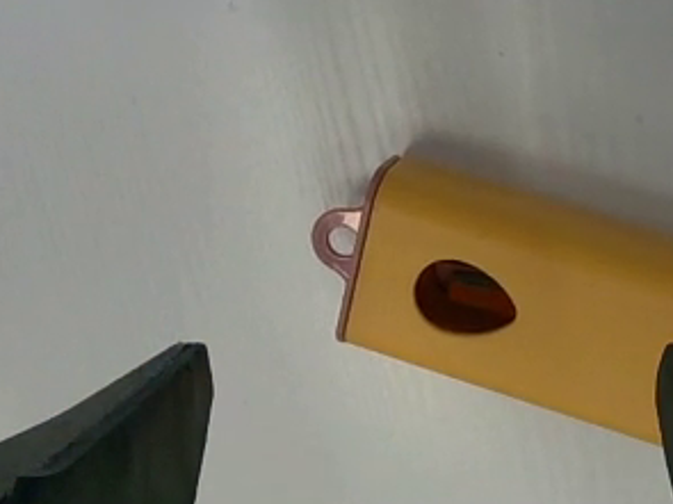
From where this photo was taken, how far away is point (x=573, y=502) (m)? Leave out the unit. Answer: 0.264
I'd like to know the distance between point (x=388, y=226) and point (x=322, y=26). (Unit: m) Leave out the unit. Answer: 0.059
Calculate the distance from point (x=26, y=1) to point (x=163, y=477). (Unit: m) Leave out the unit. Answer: 0.189
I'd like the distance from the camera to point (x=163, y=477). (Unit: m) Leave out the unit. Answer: 0.128
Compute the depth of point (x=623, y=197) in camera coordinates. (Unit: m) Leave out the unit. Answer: 0.229
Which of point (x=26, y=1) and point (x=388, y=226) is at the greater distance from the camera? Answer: point (x=26, y=1)
